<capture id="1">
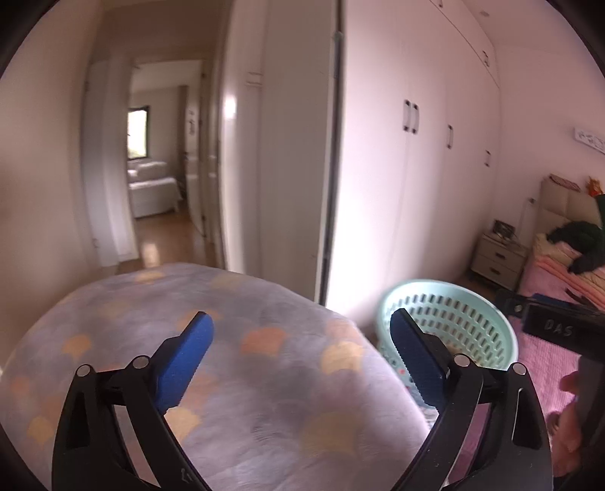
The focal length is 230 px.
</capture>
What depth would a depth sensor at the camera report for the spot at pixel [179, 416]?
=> 15.0 centimeters
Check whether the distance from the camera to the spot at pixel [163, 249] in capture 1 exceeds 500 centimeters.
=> no
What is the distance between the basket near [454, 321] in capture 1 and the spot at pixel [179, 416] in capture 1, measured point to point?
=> 50.0 centimeters
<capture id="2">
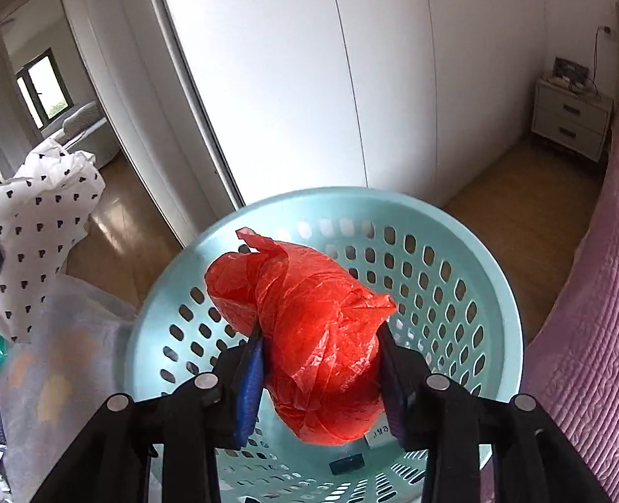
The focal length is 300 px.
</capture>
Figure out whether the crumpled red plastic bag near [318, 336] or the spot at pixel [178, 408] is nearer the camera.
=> the spot at pixel [178, 408]
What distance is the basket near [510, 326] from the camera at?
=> 13.5 centimeters
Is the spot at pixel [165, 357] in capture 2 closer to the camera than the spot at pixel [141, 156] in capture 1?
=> yes
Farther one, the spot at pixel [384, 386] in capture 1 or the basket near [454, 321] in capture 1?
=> the basket near [454, 321] in capture 1
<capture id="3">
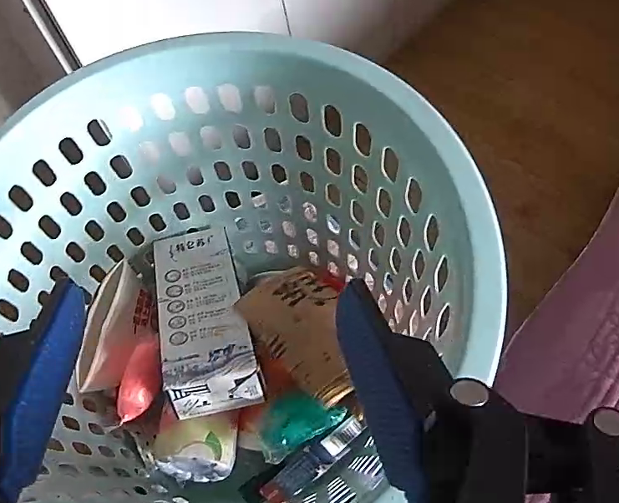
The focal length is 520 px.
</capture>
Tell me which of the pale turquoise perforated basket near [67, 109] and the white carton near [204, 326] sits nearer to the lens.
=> the pale turquoise perforated basket
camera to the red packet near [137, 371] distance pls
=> 30.1 centimeters
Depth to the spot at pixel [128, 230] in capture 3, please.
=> 33.2 centimeters
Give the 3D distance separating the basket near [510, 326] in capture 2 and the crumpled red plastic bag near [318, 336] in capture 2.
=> 11.6 centimeters
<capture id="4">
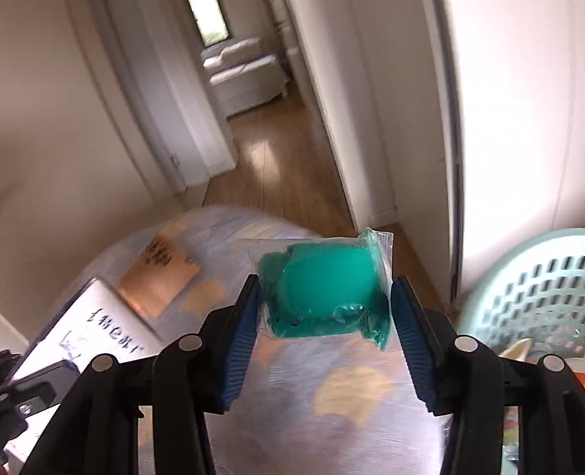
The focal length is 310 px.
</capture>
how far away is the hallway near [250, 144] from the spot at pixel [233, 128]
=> 69.2 centimeters
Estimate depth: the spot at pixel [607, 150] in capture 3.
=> 97.3 centimeters
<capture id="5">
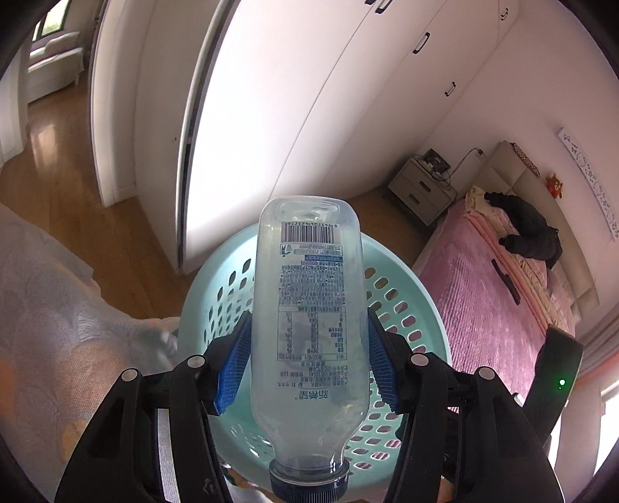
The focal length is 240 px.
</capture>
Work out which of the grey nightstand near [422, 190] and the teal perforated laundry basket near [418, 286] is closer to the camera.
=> the teal perforated laundry basket
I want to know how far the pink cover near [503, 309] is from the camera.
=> 75.8 centimeters
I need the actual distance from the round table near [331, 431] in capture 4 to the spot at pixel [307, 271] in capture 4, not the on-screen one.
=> 13.4 centimeters
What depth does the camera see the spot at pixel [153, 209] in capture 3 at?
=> 33.5 centimeters
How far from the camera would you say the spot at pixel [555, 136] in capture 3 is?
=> 100.5 centimeters
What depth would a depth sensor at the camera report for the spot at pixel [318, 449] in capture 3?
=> 27.5 centimeters
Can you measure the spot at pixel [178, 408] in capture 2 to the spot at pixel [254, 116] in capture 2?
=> 57.6 centimeters
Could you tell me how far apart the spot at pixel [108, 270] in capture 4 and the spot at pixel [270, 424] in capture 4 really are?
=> 35.8 centimeters
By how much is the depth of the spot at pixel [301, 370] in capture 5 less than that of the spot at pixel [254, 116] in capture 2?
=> 45.0 centimeters
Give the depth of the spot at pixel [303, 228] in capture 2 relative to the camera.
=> 28.2 centimeters
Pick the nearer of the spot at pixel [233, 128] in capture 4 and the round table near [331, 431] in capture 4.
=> the round table near [331, 431] in capture 4
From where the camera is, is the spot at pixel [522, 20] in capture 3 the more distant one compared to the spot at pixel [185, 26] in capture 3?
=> yes
